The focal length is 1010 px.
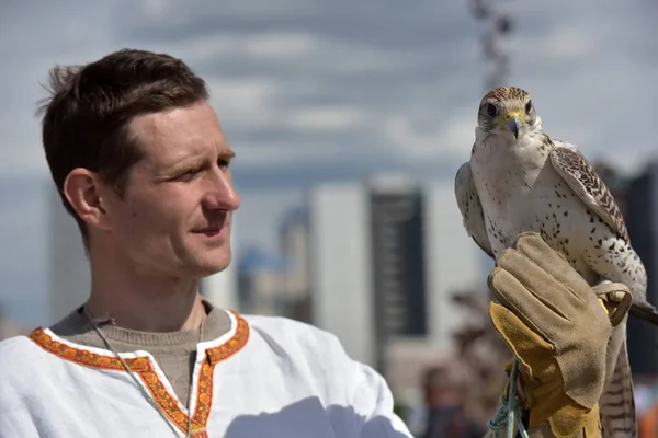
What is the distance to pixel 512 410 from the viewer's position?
82.2 inches

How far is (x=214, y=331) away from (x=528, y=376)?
736mm

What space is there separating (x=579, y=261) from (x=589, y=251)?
0.04 metres

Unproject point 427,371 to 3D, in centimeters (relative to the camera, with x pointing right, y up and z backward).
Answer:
(69, -108, -709)

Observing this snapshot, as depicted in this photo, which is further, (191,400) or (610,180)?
(610,180)

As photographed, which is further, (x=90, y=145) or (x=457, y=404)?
(x=457, y=404)

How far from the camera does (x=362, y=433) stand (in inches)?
92.5

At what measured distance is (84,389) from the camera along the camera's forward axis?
2182mm

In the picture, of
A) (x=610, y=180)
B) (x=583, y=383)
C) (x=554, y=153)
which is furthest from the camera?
(x=610, y=180)

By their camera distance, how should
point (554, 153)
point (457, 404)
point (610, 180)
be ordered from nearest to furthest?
point (554, 153), point (610, 180), point (457, 404)

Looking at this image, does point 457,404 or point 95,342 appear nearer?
point 95,342

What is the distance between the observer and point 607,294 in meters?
2.21

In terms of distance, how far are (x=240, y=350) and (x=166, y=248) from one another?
12.8 inches

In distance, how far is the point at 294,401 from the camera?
231cm

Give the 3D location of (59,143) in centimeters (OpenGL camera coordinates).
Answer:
(-63, 17, -234)

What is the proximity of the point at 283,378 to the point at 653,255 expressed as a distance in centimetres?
4901

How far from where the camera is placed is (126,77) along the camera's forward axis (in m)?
2.28

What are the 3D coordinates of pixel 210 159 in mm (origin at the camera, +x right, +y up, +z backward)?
(-269, 135, -2275)

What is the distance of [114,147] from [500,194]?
0.91 m

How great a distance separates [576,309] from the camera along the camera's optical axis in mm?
2096

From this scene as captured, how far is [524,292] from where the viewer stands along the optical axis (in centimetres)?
208

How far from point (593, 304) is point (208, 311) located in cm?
92

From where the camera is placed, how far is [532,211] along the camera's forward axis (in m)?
2.39
